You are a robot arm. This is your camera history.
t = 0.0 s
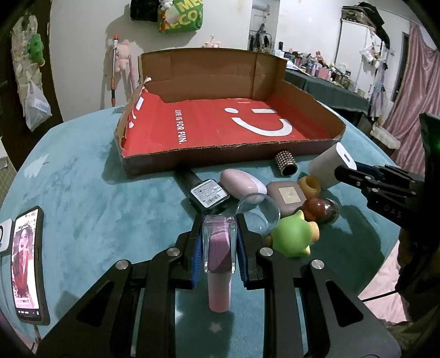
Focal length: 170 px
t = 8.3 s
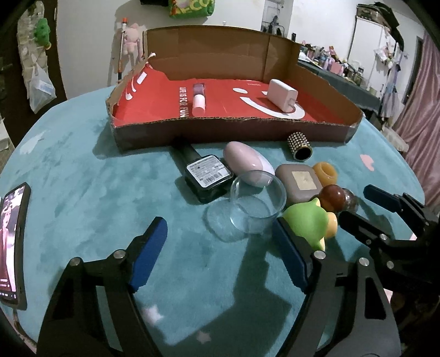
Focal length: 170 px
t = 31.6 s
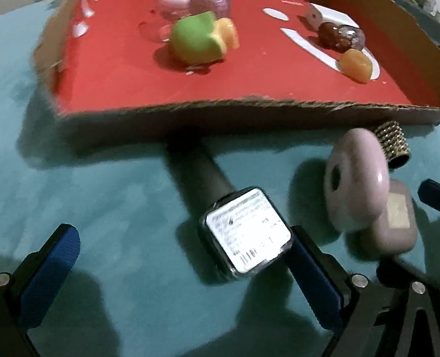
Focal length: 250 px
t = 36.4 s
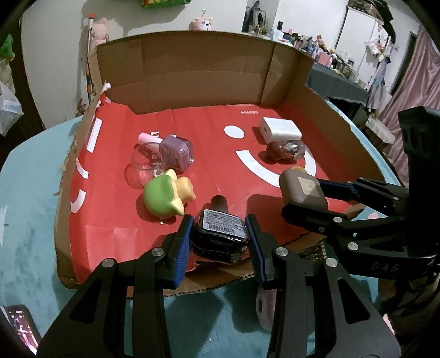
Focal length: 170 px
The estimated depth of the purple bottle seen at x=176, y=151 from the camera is 17.4 cm.
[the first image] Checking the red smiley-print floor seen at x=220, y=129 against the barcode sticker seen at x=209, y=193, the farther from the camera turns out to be the red smiley-print floor.
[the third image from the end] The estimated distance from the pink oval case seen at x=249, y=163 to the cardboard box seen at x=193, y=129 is 7.2 cm.
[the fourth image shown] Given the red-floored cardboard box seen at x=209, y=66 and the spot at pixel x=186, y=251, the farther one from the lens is the red-floored cardboard box seen at x=209, y=66.
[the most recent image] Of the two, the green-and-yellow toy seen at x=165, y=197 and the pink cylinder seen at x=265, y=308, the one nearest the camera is the pink cylinder.
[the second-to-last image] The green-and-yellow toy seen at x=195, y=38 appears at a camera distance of 14.5 cm.
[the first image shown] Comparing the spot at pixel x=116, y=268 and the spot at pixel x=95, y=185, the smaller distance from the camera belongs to the spot at pixel x=116, y=268.
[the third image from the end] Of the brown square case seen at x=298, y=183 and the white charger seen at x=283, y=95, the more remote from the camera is the white charger.
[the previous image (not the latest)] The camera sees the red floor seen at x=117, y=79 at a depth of 13.4 cm.
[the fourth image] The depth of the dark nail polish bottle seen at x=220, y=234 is 9.5 cm.
